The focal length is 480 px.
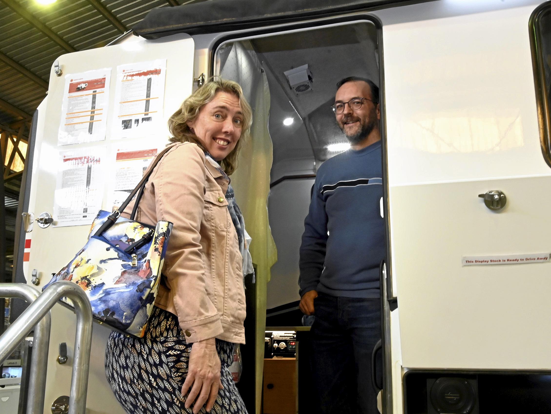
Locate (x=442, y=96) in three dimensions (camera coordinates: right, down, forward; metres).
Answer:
(0.70, -0.47, 2.00)

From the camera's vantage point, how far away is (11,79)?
22.4 ft

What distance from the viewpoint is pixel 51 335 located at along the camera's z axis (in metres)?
2.07

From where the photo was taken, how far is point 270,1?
7.51 ft

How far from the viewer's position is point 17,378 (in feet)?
7.04

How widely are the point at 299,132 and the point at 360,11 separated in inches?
96.8

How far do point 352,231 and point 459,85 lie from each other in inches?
47.1

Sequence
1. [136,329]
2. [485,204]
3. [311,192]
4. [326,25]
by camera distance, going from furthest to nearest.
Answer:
[311,192], [326,25], [485,204], [136,329]

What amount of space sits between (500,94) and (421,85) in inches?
12.6

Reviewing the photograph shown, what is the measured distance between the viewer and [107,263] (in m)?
1.41

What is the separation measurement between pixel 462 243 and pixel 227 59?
183 cm

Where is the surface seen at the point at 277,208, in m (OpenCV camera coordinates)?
(0.02, 0.02, 4.62)

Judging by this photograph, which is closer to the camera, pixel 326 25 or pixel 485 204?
pixel 485 204

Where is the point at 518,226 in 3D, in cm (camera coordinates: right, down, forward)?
(80, 6, 155)

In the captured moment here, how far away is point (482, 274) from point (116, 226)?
1.19 metres

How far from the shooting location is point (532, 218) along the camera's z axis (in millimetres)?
1544

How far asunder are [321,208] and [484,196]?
168 centimetres

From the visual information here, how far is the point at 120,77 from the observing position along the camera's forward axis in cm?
249

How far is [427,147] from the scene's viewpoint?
1969 mm

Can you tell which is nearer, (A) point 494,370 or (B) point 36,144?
(A) point 494,370

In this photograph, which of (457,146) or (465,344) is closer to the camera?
(465,344)

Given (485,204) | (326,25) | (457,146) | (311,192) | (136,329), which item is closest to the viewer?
(136,329)

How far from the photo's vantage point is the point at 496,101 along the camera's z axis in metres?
1.94
